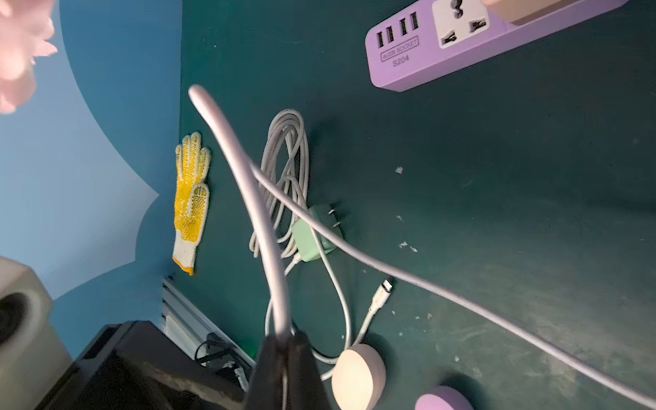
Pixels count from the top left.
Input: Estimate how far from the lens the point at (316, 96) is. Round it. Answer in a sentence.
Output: The distance between the lens and the point at (316, 96) is 15 inches.
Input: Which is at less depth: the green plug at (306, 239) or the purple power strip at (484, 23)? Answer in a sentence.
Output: Of the green plug at (306, 239) and the purple power strip at (484, 23), the lower depth value goes to the purple power strip.
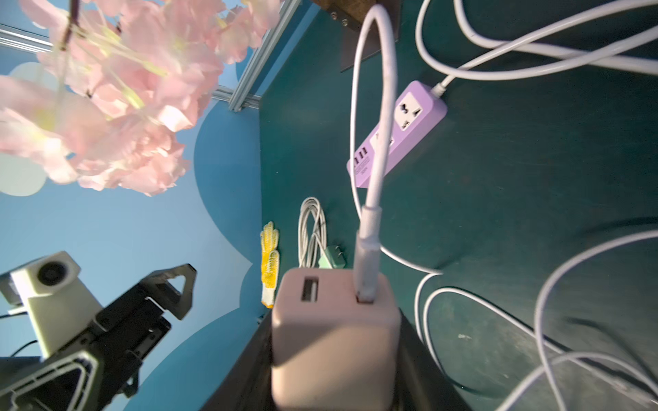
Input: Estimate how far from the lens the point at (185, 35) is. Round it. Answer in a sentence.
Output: The distance between the lens and the point at (185, 35) is 4 inches.
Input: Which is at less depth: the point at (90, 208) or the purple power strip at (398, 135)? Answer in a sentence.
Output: Of the point at (90, 208) and the purple power strip at (398, 135), the lower depth value goes to the purple power strip at (398, 135).
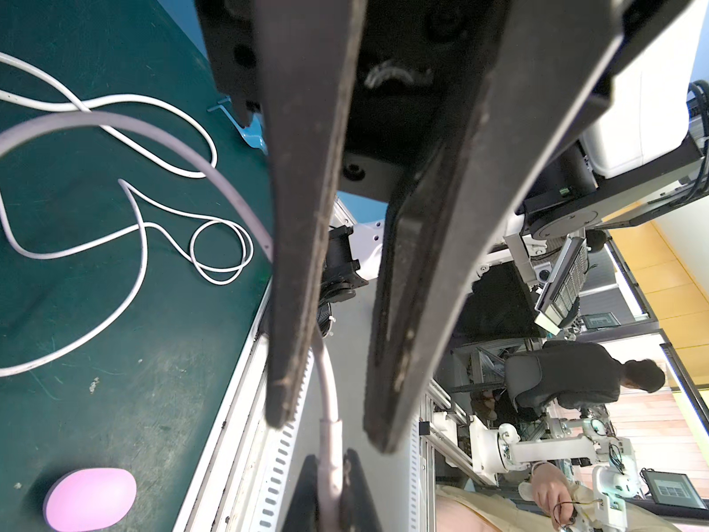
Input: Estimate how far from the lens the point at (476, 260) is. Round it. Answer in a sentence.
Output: The distance between the lens and the point at (476, 260) is 2 inches.
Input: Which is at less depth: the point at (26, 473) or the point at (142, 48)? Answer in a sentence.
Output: Of the point at (26, 473) and the point at (142, 48), the lower depth value goes to the point at (26, 473).
